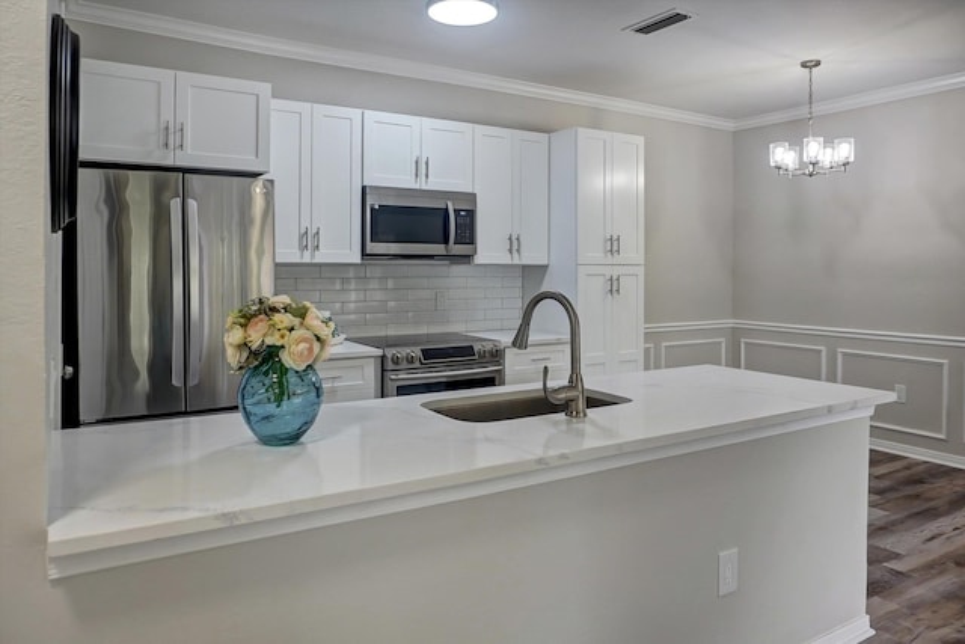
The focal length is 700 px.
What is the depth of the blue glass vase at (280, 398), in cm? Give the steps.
Edge pixels: (238, 401), (322, 401)
Actual size ~ 18.9 cm
Size in the image = 322 - 238 = 84 px
Depth = focal length * actual size / size in the image = 700 * 18.9 / 84 = 157.5 cm
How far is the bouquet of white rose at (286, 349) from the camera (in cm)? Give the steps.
Edge pixels: (234, 310), (314, 368)
Actual size ~ 21.7 cm
Size in the image = sqrt((314 - 234)**2 + (368 - 310)**2) = 99 px
Depth = focal length * actual size / size in the image = 700 * 21.7 / 99 = 153.4 cm
